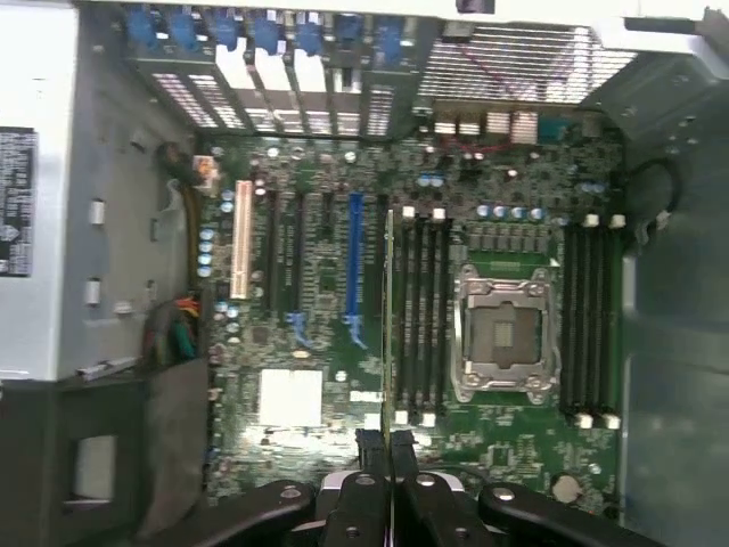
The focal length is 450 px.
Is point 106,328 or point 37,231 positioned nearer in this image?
point 37,231

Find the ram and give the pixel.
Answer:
(390, 320)

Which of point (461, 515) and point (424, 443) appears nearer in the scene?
point (461, 515)

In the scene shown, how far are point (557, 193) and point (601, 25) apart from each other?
15.4cm

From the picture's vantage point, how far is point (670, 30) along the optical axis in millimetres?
211

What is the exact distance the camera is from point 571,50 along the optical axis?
237mm

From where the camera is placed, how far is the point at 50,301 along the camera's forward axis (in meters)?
0.190

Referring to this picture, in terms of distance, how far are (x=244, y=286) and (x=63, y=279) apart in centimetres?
13.6

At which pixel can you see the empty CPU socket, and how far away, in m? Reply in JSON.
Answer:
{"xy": [504, 335], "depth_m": 0.337}

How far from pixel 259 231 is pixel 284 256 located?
0.027m

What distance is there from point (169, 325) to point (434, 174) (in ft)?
0.703

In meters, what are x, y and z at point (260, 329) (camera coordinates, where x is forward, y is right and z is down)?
(0.335, -0.077, 0.038)

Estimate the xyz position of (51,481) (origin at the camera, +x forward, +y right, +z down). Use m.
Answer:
(0.187, -0.131, 0.085)

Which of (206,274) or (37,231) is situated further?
(206,274)

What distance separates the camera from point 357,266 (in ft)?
1.089

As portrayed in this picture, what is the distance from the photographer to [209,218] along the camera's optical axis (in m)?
0.336

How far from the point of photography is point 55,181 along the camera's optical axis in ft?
0.628

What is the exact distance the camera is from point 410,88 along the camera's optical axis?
0.293m

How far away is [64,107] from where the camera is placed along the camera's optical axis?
19.3 cm
